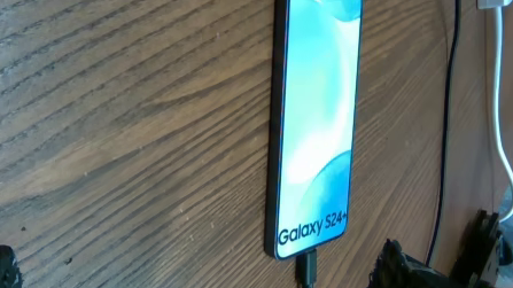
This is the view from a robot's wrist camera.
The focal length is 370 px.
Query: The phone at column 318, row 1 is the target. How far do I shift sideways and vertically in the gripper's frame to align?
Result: 6.3 centimetres to the right, 4.9 centimetres up
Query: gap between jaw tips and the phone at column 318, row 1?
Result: about 16.4 centimetres
